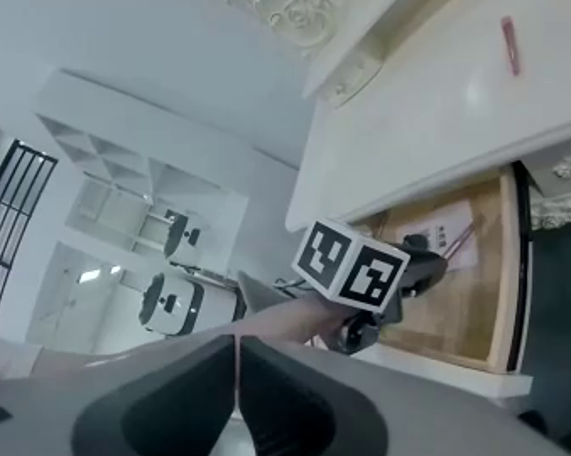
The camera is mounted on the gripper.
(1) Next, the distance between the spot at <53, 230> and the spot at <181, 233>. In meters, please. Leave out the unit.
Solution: 1.76
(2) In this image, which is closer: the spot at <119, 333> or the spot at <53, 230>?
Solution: spot at <53, 230>
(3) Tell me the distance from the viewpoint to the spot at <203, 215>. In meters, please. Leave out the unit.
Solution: 1.71
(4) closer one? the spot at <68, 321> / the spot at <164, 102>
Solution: spot at <164, 102>
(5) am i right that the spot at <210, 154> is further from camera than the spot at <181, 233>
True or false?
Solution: False
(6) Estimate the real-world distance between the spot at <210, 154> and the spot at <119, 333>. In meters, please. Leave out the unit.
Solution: 4.13
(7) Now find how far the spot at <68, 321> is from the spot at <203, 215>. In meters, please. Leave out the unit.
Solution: 3.45
